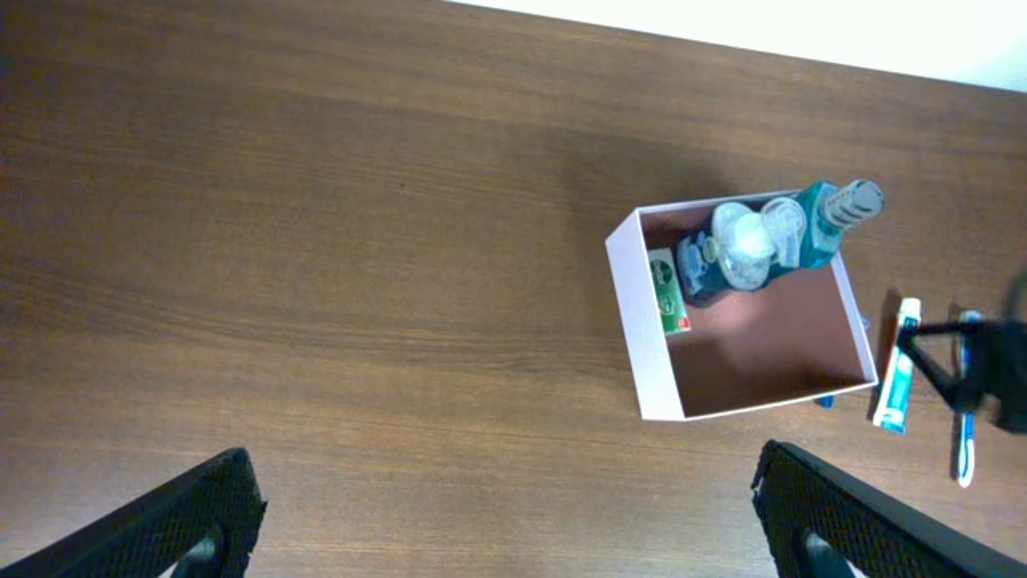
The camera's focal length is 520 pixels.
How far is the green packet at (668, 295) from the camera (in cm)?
52.6
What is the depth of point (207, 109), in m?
0.542
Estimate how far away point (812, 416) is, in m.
0.545
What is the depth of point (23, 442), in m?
0.451
